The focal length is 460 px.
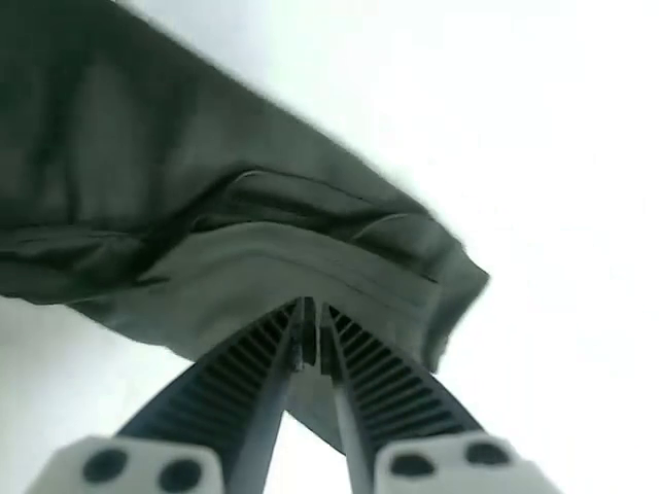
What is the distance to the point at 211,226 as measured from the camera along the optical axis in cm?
20.1

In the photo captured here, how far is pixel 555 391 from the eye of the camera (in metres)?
0.24

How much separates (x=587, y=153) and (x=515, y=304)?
0.08m

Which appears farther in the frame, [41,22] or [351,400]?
[41,22]

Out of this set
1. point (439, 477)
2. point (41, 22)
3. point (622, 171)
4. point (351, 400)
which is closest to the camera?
point (439, 477)

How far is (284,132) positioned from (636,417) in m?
0.24

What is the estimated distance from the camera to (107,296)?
200 mm

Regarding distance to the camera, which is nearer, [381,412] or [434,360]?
[381,412]

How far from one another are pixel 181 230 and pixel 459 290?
132 millimetres

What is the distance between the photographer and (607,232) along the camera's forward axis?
225 millimetres

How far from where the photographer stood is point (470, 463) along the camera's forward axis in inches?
2.92

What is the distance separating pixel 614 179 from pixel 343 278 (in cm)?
13.6

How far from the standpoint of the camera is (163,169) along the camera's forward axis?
0.20m

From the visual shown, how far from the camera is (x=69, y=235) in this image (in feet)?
0.64

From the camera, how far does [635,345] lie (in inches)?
9.49

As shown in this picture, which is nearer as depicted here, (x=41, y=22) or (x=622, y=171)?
(x=41, y=22)

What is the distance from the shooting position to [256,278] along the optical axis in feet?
0.69

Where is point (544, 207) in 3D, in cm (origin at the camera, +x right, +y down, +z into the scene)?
(9.6, -1.9, 22.0)

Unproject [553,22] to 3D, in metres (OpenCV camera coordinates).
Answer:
(0.092, -0.097, 0.201)

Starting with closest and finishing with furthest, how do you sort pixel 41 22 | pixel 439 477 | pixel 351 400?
pixel 439 477 < pixel 351 400 < pixel 41 22

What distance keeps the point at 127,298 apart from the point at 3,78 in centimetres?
10.0

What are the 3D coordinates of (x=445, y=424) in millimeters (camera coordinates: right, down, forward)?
(19, 33, 86)

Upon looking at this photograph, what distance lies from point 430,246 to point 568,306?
0.08 metres
